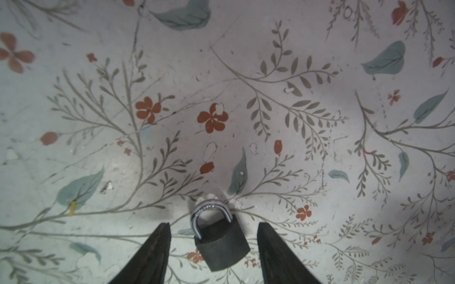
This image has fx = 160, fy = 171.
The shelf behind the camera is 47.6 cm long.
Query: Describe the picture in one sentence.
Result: A dark padlock with a metal shackle lies on a pale surface patterned with leaves and reddish flowers, with two dark gripper fingers at the bottom edge.
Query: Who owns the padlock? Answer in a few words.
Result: Can't tell from the photo.
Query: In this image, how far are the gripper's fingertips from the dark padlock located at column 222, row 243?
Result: 1.7 centimeters.
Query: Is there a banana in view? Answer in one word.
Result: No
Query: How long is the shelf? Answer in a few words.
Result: 47.6 cm
